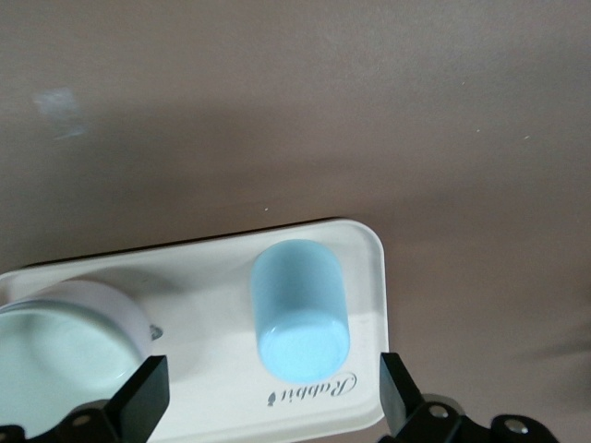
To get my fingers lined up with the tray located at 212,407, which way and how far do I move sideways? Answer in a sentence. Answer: The horizontal offset in the image from the tool tip to the tray located at 212,407 is 0.071 metres left.
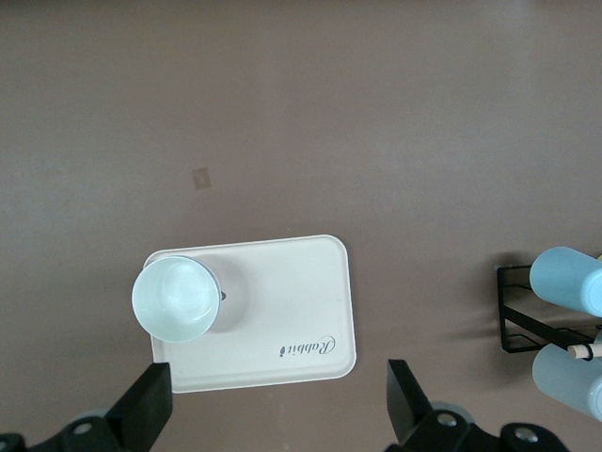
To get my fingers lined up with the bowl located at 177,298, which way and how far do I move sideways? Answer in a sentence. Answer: The horizontal offset in the image from the tool tip to the bowl located at 177,298 is 0.178 metres left.
